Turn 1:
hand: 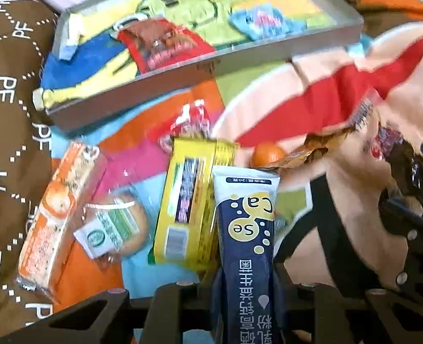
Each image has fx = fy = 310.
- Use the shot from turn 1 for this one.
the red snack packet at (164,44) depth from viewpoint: 0.324 metres.
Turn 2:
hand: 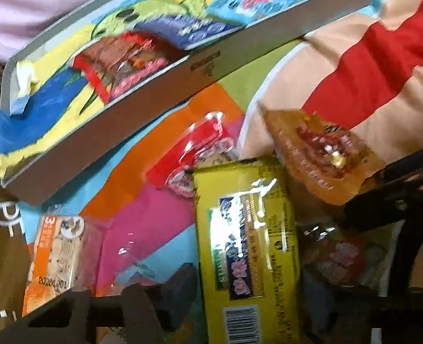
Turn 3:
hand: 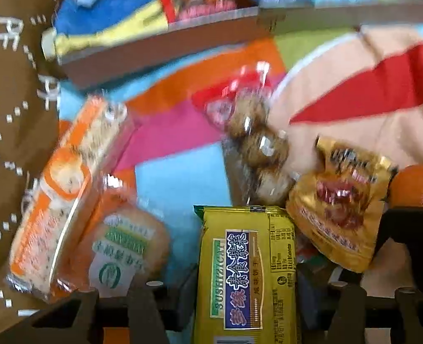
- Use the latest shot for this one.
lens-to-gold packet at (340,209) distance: 0.177 metres.
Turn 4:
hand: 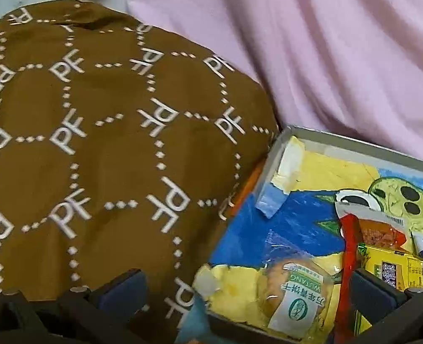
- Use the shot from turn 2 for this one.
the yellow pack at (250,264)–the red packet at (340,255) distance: 0.057 metres.
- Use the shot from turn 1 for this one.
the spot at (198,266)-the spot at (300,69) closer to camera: The spot at (198,266).
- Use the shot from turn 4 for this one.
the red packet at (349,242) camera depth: 0.248 metres.
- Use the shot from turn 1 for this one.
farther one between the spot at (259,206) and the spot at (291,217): The spot at (291,217).
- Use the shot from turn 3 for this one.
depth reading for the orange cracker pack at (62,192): 0.170 metres.
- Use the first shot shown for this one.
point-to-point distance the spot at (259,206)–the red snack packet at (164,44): 0.237 metres.
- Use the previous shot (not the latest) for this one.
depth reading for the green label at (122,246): 0.165 metres.
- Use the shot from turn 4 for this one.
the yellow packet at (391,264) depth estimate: 0.195 metres.
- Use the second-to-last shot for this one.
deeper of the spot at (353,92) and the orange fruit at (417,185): The spot at (353,92).
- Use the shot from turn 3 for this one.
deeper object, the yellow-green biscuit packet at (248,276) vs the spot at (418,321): The yellow-green biscuit packet at (248,276).
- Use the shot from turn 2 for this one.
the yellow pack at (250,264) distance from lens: 0.146 metres.
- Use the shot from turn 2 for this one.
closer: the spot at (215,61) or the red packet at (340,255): The red packet at (340,255).
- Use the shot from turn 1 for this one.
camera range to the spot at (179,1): 0.410 metres.
